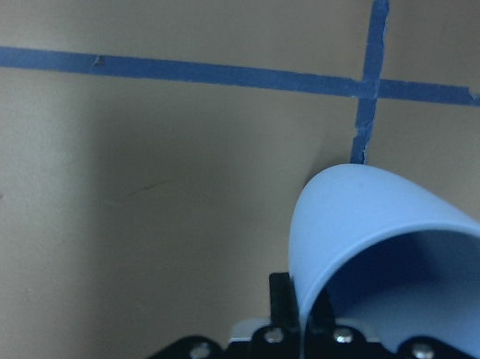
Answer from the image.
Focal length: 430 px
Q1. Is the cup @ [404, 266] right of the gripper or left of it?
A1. right

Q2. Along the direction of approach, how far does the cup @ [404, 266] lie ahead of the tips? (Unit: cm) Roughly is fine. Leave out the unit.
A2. 5

